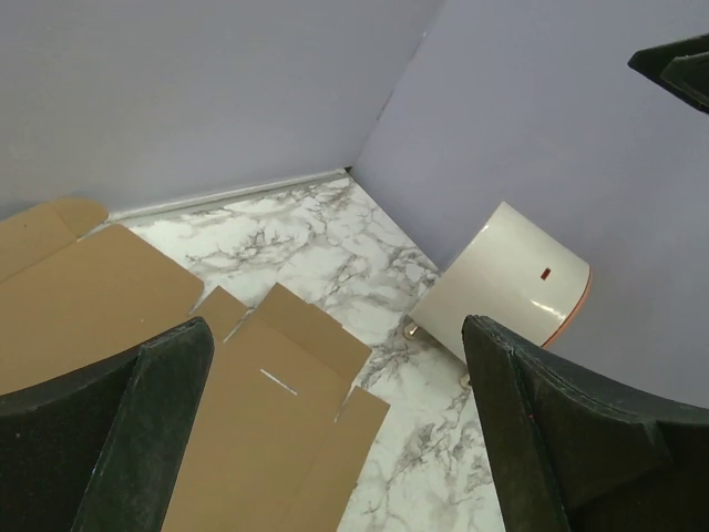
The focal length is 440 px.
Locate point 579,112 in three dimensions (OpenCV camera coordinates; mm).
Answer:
(367, -264, 713)

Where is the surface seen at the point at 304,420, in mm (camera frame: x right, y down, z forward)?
(-71, 193, 562)

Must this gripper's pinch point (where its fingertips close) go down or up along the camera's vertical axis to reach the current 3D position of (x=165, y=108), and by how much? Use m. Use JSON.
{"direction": "up", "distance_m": 0.237}

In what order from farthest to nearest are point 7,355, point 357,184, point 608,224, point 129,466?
1. point 357,184
2. point 608,224
3. point 7,355
4. point 129,466

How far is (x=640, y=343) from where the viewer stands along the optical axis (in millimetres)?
759

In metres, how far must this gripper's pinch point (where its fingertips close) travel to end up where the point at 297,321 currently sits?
0.499

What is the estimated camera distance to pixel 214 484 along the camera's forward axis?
0.467m

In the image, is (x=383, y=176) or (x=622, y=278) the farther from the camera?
(x=383, y=176)

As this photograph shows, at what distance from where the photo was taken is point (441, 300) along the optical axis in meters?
0.644

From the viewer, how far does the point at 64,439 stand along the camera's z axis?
74mm

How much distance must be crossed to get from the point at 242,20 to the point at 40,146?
28.8cm

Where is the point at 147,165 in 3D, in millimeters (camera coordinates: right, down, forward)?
(-307, -154, 628)

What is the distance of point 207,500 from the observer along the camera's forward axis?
0.454 metres

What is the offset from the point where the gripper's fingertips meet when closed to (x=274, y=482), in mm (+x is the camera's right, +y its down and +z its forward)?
(-90, 224, 348)

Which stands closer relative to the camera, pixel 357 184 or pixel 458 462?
pixel 458 462

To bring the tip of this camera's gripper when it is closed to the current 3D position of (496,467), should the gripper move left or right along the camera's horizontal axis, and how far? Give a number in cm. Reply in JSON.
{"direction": "right", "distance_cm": 4.5}

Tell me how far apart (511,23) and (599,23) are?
0.140 m

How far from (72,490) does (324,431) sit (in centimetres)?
51.8

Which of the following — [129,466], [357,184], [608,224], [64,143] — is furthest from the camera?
[357,184]

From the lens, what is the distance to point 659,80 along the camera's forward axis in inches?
14.85

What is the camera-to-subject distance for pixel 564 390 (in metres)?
0.082

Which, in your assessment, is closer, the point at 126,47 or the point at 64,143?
the point at 126,47

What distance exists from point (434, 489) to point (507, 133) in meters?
0.613

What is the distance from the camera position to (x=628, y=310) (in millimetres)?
757

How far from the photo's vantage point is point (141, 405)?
3.91 inches

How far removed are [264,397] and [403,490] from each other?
0.219m

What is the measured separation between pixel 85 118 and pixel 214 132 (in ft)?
0.617
